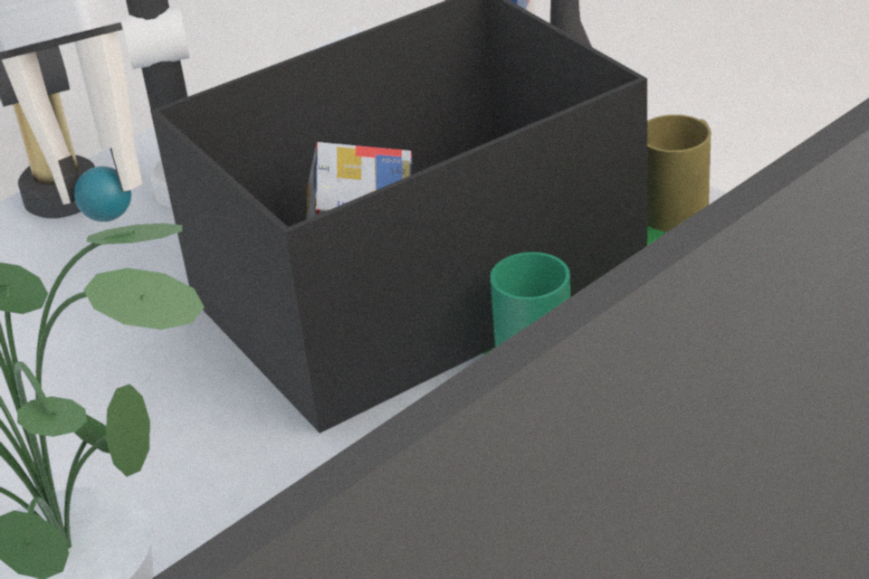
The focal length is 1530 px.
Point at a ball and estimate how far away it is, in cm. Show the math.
Position in the image: (101, 194)
Endpoints: (84, 172), (118, 217)
Span in pixels = √((118 − 84)² + (217 − 172)²) = 56 px
True span ≈ 4.2 cm
Depth = focal length × true span / span in pixels = 1530 × 4.2 / 56 = 114.8 cm
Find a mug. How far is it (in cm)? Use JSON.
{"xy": [677, 169], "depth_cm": 153.0}
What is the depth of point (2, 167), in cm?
324.7
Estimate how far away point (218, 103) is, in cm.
145.3
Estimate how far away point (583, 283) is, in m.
1.478
